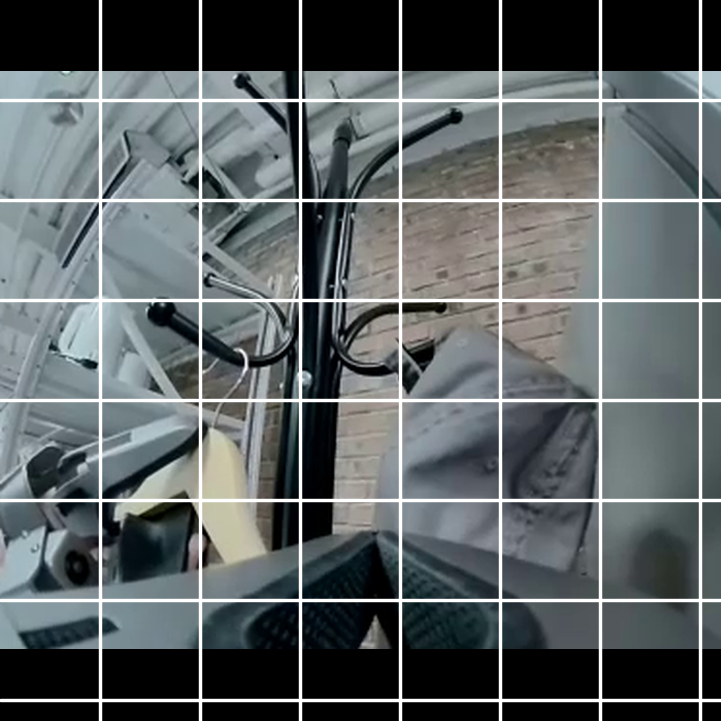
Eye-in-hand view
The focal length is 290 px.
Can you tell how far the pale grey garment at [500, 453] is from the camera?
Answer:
About 0.122 metres
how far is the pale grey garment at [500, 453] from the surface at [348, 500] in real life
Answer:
About 0.686 metres
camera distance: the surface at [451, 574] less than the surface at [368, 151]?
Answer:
Yep
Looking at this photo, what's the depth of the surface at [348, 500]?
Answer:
About 0.719 metres
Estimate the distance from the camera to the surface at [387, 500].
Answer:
About 0.127 metres
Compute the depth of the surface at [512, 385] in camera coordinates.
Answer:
About 0.127 metres
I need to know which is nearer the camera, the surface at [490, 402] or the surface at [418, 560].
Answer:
The surface at [418, 560]
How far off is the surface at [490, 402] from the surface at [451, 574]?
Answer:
About 0.079 metres
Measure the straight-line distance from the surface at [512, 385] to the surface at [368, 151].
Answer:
About 1.308 metres
